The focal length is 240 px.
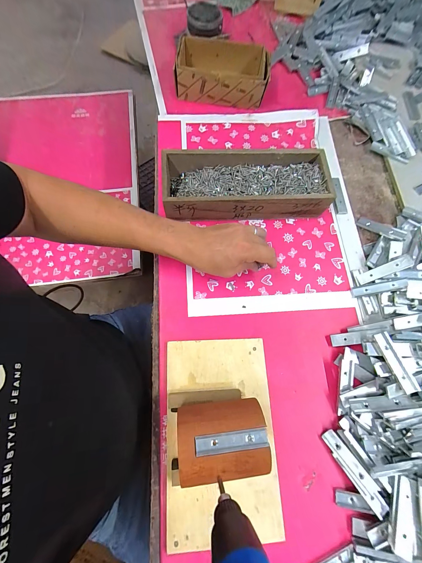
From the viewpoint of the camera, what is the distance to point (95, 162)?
88.2 cm

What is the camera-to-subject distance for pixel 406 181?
1.562 ft

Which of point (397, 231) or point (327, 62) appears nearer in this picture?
point (397, 231)

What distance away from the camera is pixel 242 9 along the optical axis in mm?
603

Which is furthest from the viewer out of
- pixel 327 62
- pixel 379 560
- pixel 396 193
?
pixel 327 62

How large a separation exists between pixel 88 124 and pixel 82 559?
144.4 centimetres

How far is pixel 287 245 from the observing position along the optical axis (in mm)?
431

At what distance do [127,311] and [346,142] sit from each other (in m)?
0.592

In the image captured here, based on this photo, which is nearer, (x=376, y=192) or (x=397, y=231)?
(x=397, y=231)

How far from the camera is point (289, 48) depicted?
1.833ft

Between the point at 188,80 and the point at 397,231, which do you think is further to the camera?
the point at 188,80

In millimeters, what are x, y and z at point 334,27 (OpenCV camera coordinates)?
(289, -594, 562)

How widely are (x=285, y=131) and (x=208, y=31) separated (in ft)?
0.900

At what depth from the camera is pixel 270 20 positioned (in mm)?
606

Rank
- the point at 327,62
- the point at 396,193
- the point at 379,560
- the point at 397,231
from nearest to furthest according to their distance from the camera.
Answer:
the point at 379,560
the point at 397,231
the point at 396,193
the point at 327,62

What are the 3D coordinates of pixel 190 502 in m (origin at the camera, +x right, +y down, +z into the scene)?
(-0.026, 0.280, 0.303)

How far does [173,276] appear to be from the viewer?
1.323ft

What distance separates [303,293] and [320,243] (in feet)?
0.336

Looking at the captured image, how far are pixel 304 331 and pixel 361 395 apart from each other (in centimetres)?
11.2

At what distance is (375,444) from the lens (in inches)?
12.72

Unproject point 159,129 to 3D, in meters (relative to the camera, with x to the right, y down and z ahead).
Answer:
(-0.111, -0.329, 0.519)

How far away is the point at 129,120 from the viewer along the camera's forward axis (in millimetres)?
807

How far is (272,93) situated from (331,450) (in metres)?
0.710
